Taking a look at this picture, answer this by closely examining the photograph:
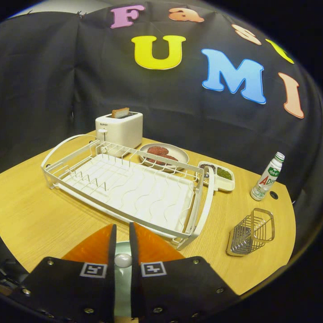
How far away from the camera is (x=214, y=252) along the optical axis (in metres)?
0.242

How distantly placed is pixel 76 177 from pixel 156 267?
1.332 ft

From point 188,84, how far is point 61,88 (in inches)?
30.95

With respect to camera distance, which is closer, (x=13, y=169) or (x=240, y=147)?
(x=13, y=169)

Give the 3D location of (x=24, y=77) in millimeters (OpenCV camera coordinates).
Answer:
(-697, -577, 399)

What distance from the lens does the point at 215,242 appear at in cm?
27.1

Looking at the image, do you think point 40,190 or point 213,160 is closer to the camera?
point 40,190

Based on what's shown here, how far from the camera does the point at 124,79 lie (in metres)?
0.705

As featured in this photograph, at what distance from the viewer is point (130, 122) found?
0.521 m

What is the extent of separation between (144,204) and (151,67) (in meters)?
0.767

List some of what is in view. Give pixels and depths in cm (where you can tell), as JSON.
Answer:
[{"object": "bottle", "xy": [267, 182]}, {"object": "pale green plate", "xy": [122, 291]}, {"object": "white toaster", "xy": [121, 128], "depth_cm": 46.9}, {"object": "small divided dish", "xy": [228, 184], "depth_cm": 48.6}, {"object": "spoon", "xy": [122, 260]}, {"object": "white wire dish rack", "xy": [85, 190]}]

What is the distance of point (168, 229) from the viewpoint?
221 millimetres

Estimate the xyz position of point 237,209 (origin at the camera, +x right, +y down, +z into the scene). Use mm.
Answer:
(246, 160, 391)

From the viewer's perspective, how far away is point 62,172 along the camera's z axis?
0.383 m

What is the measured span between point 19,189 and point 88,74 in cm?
88.3

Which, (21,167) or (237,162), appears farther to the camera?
(237,162)

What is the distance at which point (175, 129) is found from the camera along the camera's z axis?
78.3 centimetres

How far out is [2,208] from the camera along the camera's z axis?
0.187 m
